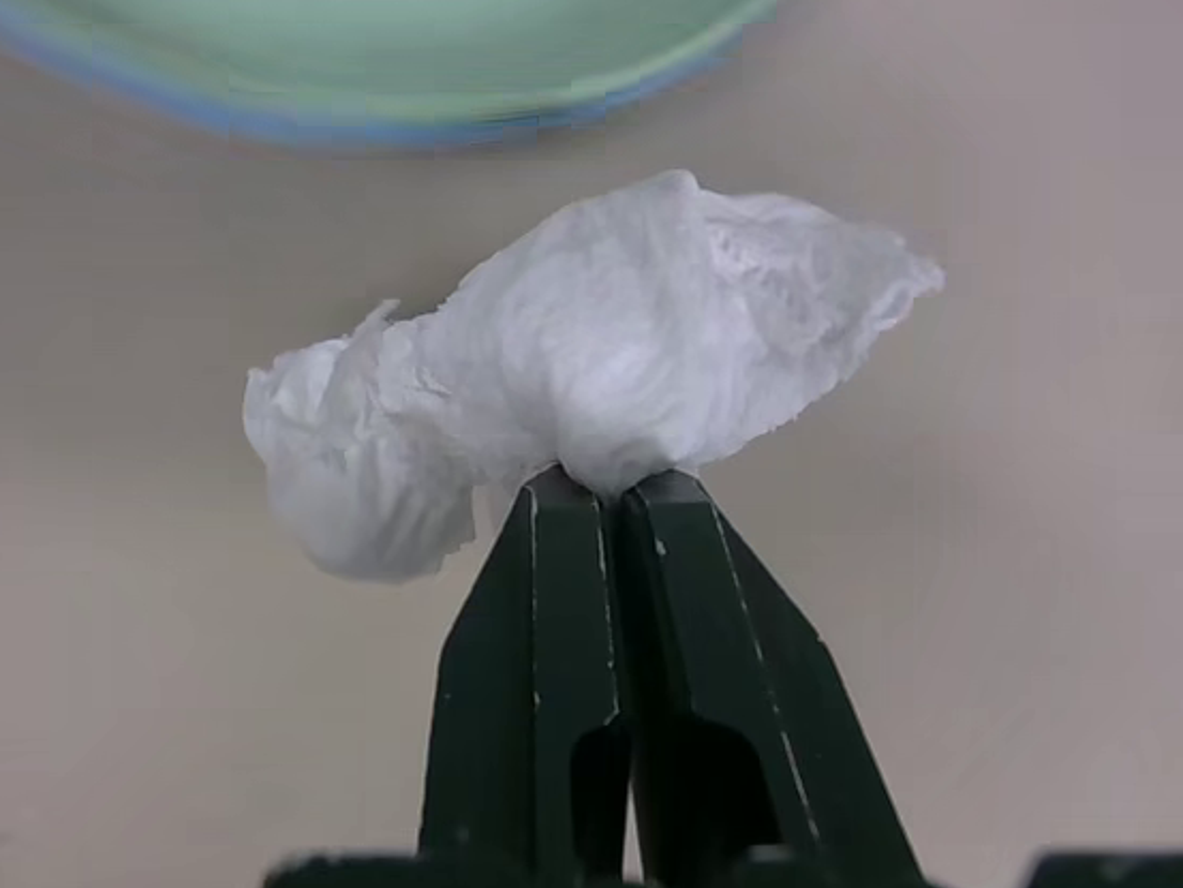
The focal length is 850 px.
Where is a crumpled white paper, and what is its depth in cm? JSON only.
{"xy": [600, 347], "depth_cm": 8.8}
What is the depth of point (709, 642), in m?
0.066
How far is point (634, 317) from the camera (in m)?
0.089
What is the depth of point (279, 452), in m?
0.103
